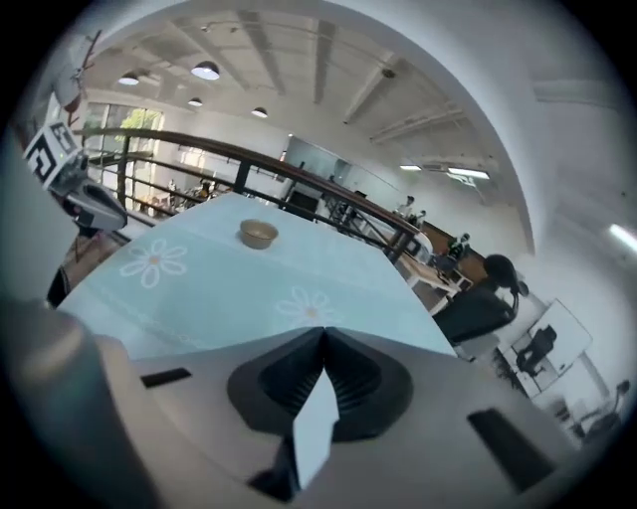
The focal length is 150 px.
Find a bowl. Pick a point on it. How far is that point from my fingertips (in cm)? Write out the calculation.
Where the fingertips would meet: at (315, 322), depth ≈ 10.7 cm
Bowl: at (255, 239), depth ≈ 39.1 cm
Ahead = object depth - fingertip depth = 39.1 - 10.7 = 28.4 cm
Right of the fingertips ≈ -18.3 cm
Down from the fingertips ≈ -8.9 cm
Distance = sqrt(ahead^2 + right^2 + down^2) = sqrt(28.4^2 + (-18.3)^2 + (-8.9)^2) = 34.9 cm
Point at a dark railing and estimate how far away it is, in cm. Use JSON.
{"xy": [328, 190], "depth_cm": 87.8}
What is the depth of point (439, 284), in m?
1.113
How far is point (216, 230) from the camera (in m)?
0.402
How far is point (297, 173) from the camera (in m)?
0.812
